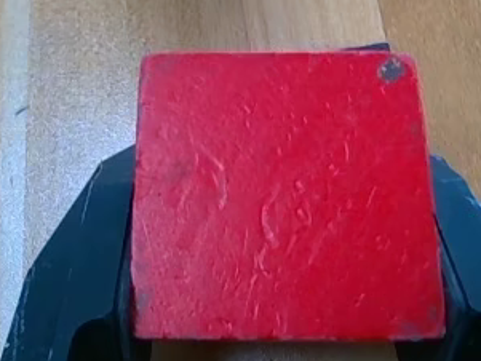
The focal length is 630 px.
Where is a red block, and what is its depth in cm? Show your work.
Location: (282, 211)
Edge pixels: (135, 195), (432, 195)
Size in pixels = 432 - 135 = 297 px
Actual size ~ 4.4 cm
Distance = focal length * actual size / size in pixels = 630 * 4.4 / 297 = 9.3 cm
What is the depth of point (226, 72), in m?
0.102
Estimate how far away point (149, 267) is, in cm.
9.1
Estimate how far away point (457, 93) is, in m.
0.132
